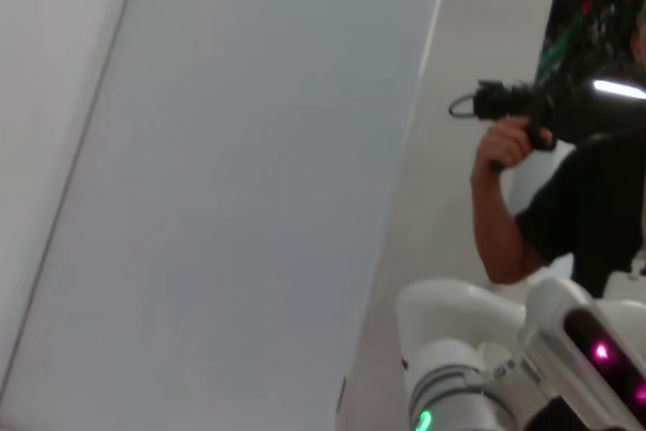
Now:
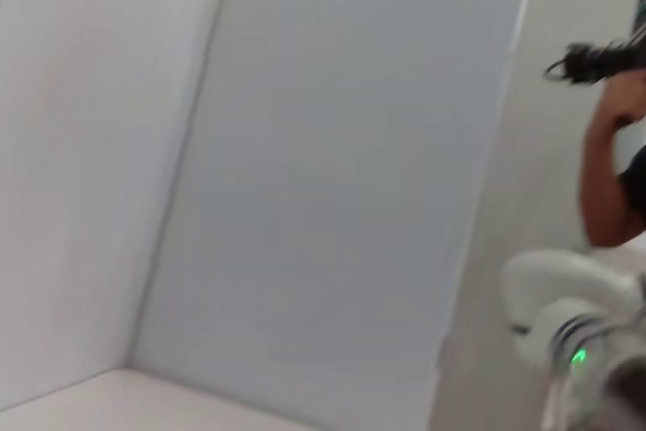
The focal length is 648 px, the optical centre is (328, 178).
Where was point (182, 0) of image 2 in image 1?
[79, 29]
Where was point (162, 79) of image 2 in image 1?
[54, 111]
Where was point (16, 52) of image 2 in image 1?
out of view
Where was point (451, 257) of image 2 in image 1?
[365, 298]
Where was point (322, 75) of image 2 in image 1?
[230, 109]
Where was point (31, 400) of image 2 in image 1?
out of view
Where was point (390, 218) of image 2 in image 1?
[302, 258]
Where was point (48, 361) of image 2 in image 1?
out of view
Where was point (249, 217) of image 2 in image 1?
[151, 260]
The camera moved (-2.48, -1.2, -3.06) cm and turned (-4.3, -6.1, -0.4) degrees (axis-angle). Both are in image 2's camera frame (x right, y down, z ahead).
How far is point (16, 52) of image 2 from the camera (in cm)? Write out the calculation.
Match in image 1: out of view, so can't triangulate
Depth by eye ≈ 53.3 cm
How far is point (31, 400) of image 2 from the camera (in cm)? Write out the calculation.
Match in image 1: out of view, so can't triangulate
Depth by eye ≈ 67.6 cm
